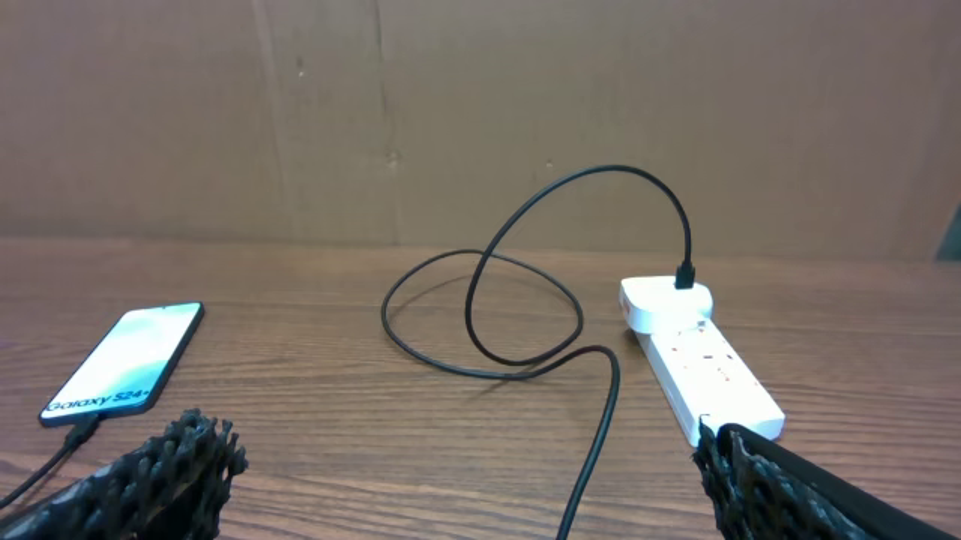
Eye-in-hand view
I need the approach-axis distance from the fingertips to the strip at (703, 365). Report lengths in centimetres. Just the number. 23.1
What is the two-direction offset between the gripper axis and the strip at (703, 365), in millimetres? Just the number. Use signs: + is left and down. -169, 147
